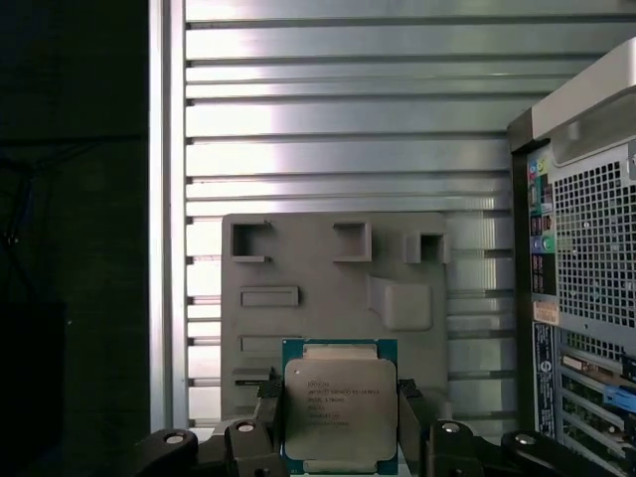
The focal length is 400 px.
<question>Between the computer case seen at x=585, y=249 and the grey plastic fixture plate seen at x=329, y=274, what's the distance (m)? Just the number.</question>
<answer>0.213</answer>
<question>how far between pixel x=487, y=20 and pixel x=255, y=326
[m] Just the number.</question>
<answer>0.387</answer>
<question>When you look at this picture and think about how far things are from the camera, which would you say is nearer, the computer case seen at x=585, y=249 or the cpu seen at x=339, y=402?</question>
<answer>cpu</answer>
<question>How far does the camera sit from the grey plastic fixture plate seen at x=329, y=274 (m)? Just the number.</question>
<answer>0.383</answer>
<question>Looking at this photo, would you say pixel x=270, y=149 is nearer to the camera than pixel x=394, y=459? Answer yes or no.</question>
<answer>No</answer>
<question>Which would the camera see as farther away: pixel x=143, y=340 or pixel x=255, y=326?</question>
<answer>pixel x=143, y=340</answer>
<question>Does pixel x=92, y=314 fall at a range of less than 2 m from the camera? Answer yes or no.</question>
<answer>Yes</answer>
